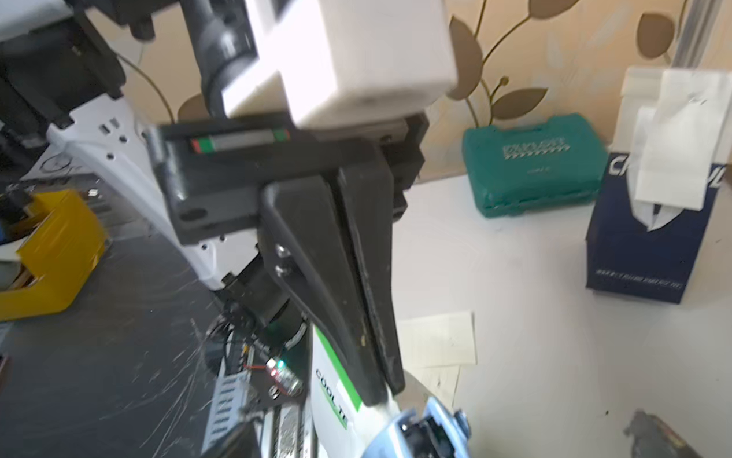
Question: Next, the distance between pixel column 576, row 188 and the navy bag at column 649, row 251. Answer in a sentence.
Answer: The vector from pixel column 576, row 188 to the navy bag at column 649, row 251 has a length of 18.0 cm.

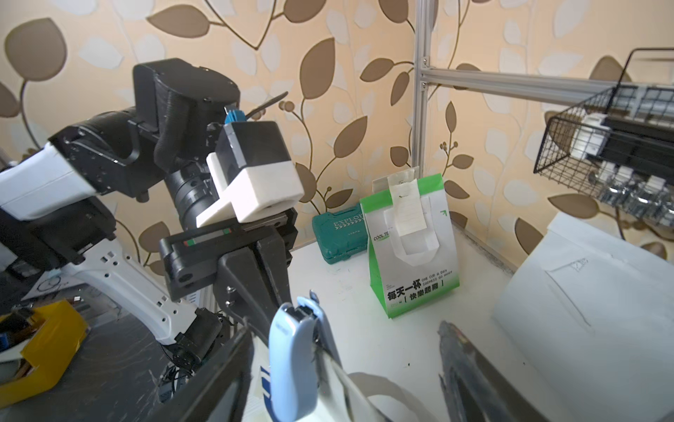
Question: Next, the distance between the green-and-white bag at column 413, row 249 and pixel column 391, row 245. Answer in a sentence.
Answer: The vector from the green-and-white bag at column 413, row 249 to pixel column 391, row 245 has a length of 5.3 cm.

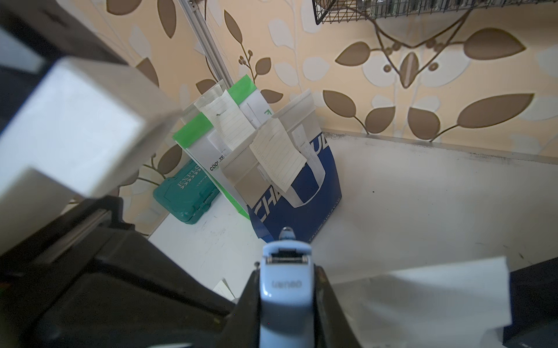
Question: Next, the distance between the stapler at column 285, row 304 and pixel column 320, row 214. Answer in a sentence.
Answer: The vector from the stapler at column 285, row 304 to pixel column 320, row 214 has a length of 37.4 cm.

